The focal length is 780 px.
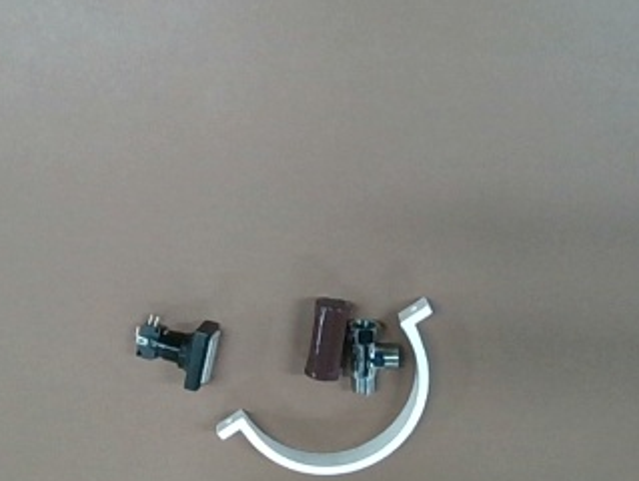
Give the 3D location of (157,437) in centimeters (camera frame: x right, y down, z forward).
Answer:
(-13.8, 16.7, 64.4)

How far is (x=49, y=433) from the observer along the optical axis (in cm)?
64.0

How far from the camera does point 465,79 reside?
0.602 metres

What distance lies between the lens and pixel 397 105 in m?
0.603

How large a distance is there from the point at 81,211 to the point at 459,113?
0.999 feet

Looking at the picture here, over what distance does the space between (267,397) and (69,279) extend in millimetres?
190

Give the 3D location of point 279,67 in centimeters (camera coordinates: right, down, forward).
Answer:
(-3.1, -13.2, 59.4)

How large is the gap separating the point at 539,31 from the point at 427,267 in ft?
0.639

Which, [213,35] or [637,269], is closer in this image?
[213,35]

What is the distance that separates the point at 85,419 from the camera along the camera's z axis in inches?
25.14

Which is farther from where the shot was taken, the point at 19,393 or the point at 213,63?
the point at 19,393

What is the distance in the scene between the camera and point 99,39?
1.912 feet

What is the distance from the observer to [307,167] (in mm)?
609

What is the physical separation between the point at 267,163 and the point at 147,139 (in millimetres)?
96

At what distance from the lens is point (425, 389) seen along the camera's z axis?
62.4 cm

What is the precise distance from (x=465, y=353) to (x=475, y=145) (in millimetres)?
167

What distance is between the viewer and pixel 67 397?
635 mm

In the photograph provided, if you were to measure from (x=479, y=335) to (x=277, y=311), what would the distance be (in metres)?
0.163

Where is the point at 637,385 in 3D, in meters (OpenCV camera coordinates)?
(0.255, 0.118, 0.654)

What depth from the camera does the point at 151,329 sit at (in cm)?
61.3
